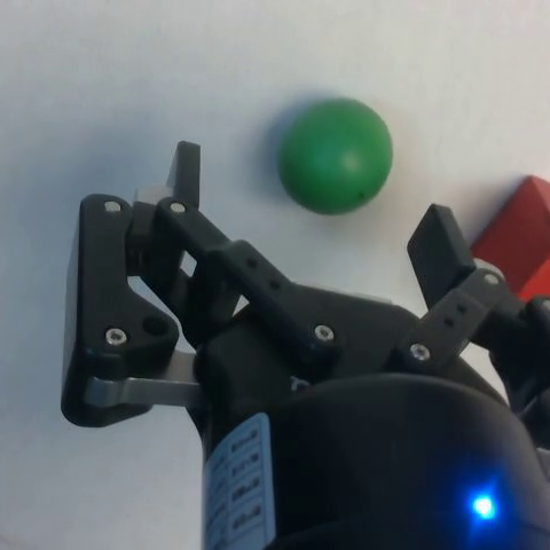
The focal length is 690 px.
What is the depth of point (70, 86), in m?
0.284
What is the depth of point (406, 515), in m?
0.098
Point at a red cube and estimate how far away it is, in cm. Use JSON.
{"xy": [536, 240], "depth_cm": 26.9}
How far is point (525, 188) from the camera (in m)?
0.289
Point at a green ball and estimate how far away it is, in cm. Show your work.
Pixel: (335, 155)
Edges: (294, 199), (377, 115)
Size in the image = √((377 - 294)² + (199 - 115)²) = 118 px
Physical size ≈ 4.3 cm
Distance from the camera = focal length · physical size / size in the image = 690 · 4.3 / 118 = 25.1 cm
